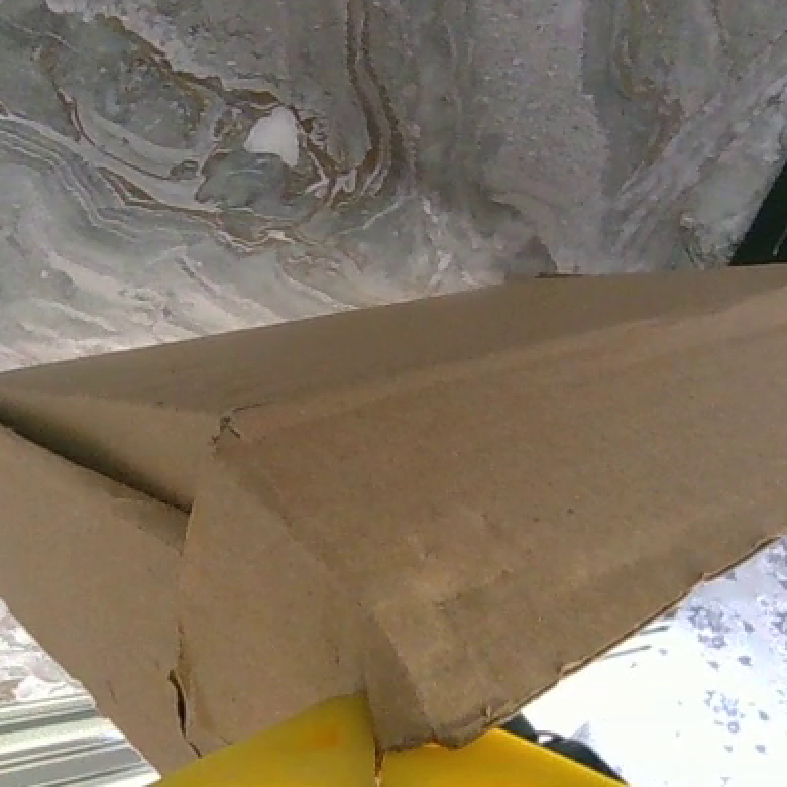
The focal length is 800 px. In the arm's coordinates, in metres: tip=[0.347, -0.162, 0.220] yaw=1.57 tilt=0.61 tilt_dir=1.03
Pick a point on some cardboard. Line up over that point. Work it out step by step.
Cardboard: at (418, 505)
Going straight down, the gripper lands at: (311, 647)
Offset right in the picture ≈ 0.018 m
Offset up in the picture ≈ 0.013 m
Picture right, in the arm's axes = (cos(yaw), sin(yaw)) = (cos(1.57), sin(1.57)) = (0.001, 1.000)
Picture up, in the arm's axes = (-sin(yaw), cos(yaw)) = (-1.000, 0.001)
Move = offset right * picture right + offset up * picture up = 0.018 * (0.001, 1.000) + 0.013 * (-1.000, 0.001) = (-0.013, 0.018) m
New position = tip + move = (0.347, -0.162) + (-0.013, 0.018) = (0.334, -0.144) m
Distance to move = sqrt((-0.013)^2 + 0.018^2) = 0.022 m
Lined up before moving (within 0.02 m)? 0.022 >= 0.02, so no
